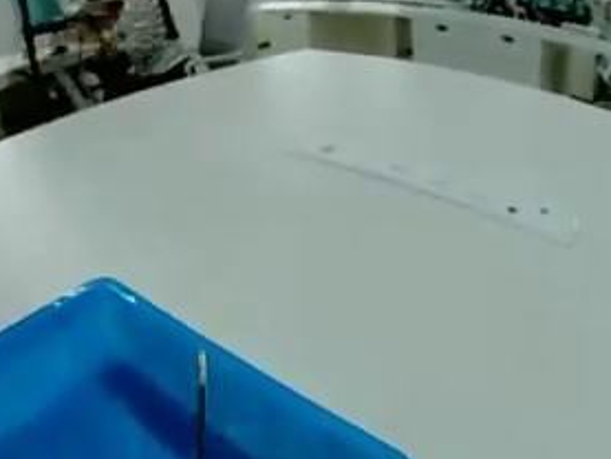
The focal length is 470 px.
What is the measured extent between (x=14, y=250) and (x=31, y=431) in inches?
8.09

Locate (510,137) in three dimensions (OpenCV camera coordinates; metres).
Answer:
(0.265, -0.117, 0.544)

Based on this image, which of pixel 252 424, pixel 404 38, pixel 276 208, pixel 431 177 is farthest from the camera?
pixel 404 38

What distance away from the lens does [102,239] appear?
13.33 inches

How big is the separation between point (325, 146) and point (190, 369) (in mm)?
359

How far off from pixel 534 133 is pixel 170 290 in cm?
51.8

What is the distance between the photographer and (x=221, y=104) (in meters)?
0.675

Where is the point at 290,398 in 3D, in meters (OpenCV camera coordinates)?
(-0.004, 0.056, 0.147)

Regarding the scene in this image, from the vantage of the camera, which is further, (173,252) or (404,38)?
(404,38)

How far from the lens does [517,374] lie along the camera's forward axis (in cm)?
22.2

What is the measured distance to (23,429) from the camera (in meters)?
0.173

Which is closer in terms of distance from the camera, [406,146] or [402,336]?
[402,336]

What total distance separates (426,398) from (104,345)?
16.1cm

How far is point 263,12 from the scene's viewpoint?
3103 millimetres

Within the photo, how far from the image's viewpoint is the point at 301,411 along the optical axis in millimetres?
144

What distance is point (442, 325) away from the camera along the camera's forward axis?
0.256 meters

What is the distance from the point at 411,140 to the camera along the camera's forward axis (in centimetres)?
52.1

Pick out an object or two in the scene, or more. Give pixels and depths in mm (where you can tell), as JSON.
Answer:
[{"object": "tweezers", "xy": [199, 413]}, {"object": "blue container", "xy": [36, 409], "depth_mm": 181}]
